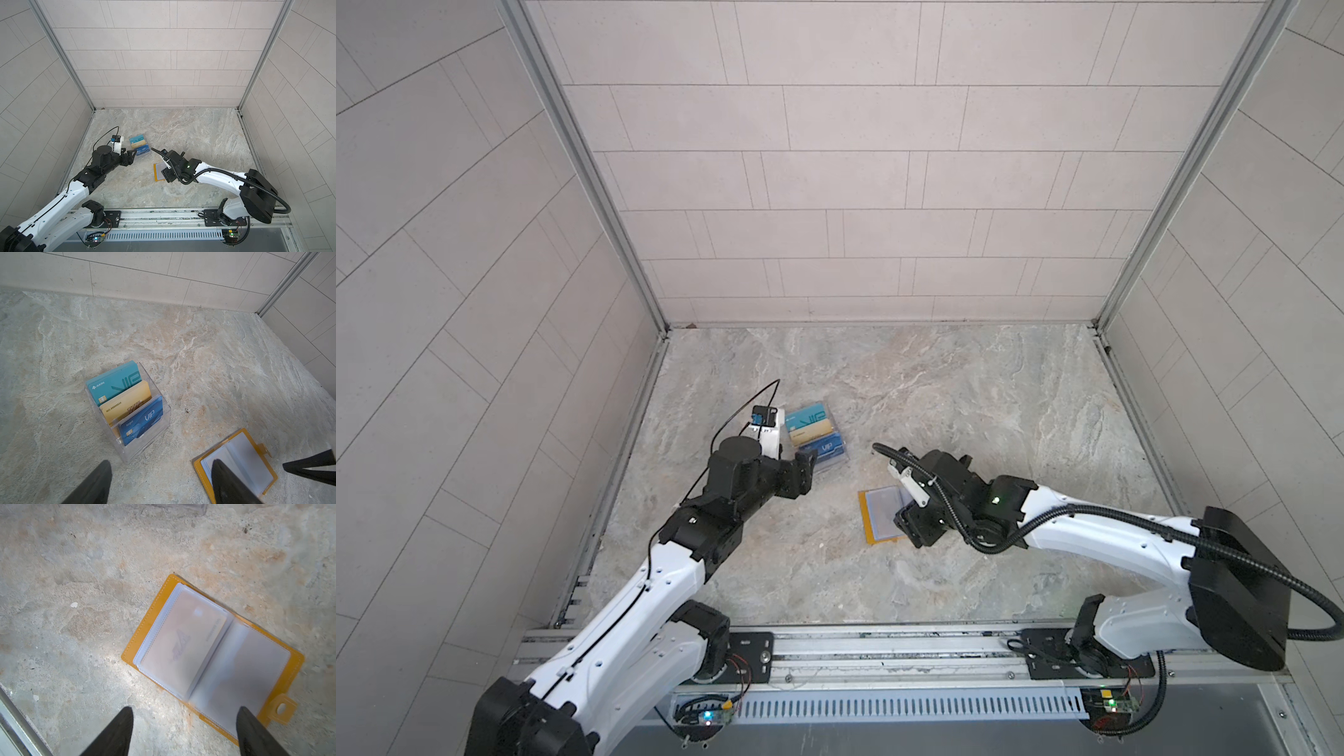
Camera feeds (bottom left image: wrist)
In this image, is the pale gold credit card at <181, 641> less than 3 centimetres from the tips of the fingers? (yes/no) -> No
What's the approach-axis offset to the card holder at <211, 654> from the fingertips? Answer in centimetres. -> It's 7.2 centimetres.
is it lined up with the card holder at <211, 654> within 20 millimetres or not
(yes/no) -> No
